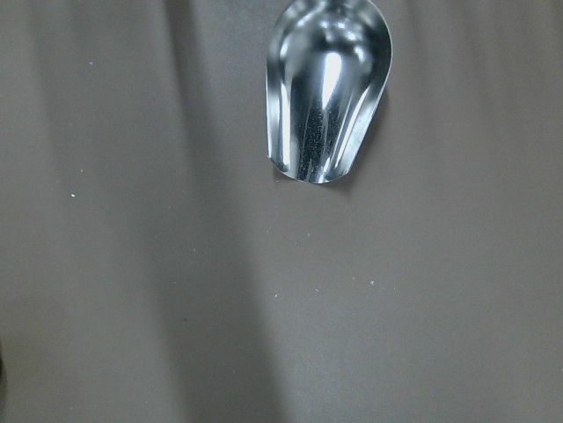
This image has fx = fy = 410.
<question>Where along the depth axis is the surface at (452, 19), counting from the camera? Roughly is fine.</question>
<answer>34 cm.</answer>
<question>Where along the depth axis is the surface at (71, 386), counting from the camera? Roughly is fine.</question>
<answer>36 cm.</answer>
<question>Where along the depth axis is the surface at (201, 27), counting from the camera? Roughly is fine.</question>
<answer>35 cm.</answer>
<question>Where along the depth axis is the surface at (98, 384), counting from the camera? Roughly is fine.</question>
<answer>36 cm.</answer>
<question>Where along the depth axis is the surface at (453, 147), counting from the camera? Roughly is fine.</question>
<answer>34 cm.</answer>
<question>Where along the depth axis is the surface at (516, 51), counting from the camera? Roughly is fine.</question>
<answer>34 cm.</answer>
